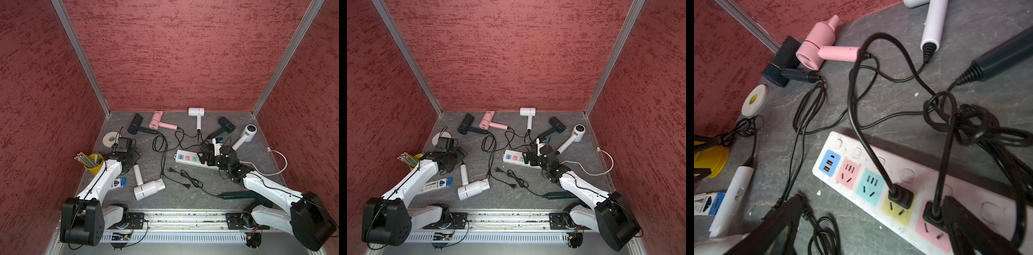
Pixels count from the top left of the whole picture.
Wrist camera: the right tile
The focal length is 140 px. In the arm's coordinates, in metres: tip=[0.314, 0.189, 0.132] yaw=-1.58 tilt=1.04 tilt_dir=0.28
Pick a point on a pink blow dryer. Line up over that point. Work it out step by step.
Pink blow dryer: pixel (818, 41)
Where the gripper would land: (904, 208)
Error right in the image ≈ -0.190 m
Error up in the image ≈ 0.372 m
Image right, in the arm's axes = (cos(yaw), sin(yaw)) = (cos(-1.58), sin(-1.58)) = (-0.009, -1.000)
Image up, in the arm's axes = (-sin(yaw), cos(yaw)) = (1.000, -0.009)
Move = error right × image right + error up × image up = -0.190 × (-0.009, -1.000) + 0.372 × (1.000, -0.009) = (0.374, 0.187) m
Target = tip + move = (0.314, 0.189) + (0.374, 0.187) = (0.688, 0.376) m
Distance to move = √(0.374² + 0.187²) = 0.418 m
Already lined up (within 0.02 m)? 0.418 ≥ 0.02, so no
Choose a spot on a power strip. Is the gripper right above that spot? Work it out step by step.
Power strip: pixel (1000, 211)
Where the gripper would land: (904, 208)
Error right in the image ≈ 0.088 m
Error up in the image ≈ -0.002 m
Image right, in the arm's axes = (cos(yaw), sin(yaw)) = (cos(-1.58), sin(-1.58)) = (-0.009, -1.000)
Image up, in the arm's axes = (-sin(yaw), cos(yaw)) = (1.000, -0.009)
Move = error right × image right + error up × image up = 0.088 × (-0.009, -1.000) + (-0.002) × (1.000, -0.009) = (-0.003, -0.088) m
Target = tip + move = (0.314, 0.189) + (-0.003, -0.088) = (0.311, 0.101) m
Distance to move = √((-0.003)² + (-0.088)²) = 0.088 m
Lined up (within 0.02 m)? 0.088 ≥ 0.02, so no
